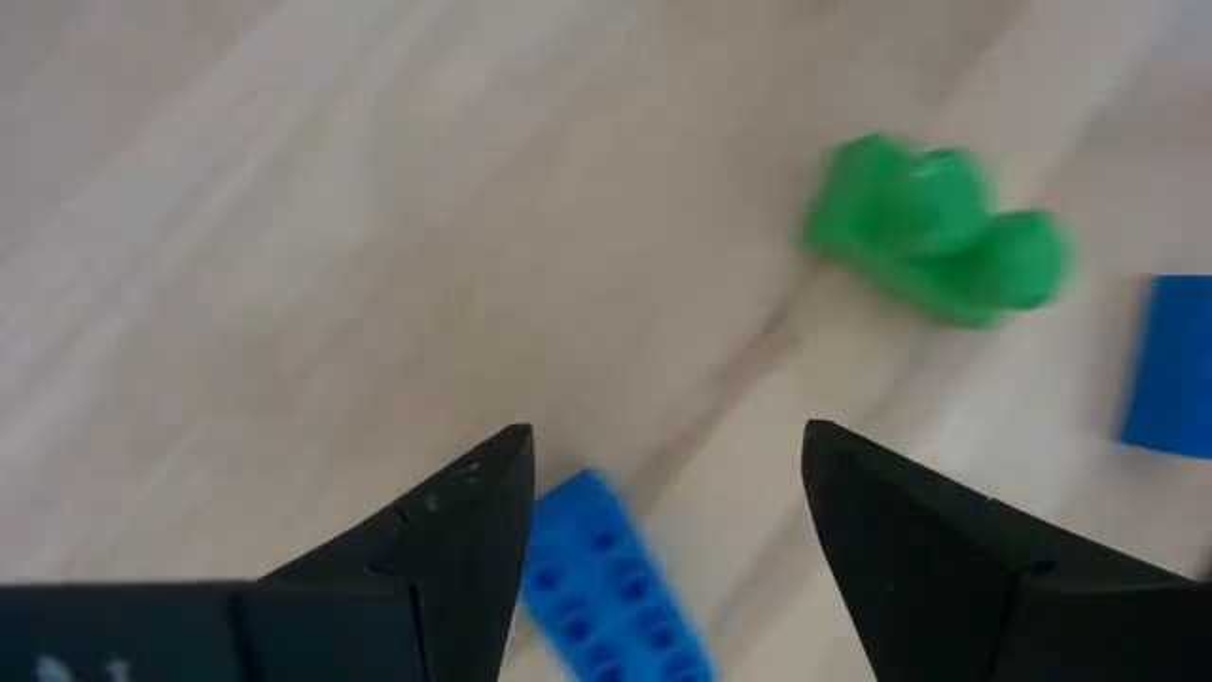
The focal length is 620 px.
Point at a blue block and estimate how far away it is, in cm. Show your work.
Pixel: (595, 590)
Opposite edges: (545, 634), (658, 568)
Apparent size = √((658 - 545)² + (634 - 568)²) = 131 px
Actual size ≈ 3.2 cm
Depth = focal length · actual size / apparent size = 620 · 3.2 / 131 = 15.1 cm
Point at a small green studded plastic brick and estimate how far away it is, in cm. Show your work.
Pixel: (970, 262)
Opposite edges: (830, 165), (1053, 293)
Apparent size = √((1053 - 830)² + (293 - 165)²) = 257 px
Actual size ≈ 6.8 cm
Depth = focal length · actual size / apparent size = 620 · 6.8 / 257 = 16.4 cm
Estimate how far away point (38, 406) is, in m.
0.128
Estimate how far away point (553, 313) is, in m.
0.159
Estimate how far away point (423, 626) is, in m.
0.061
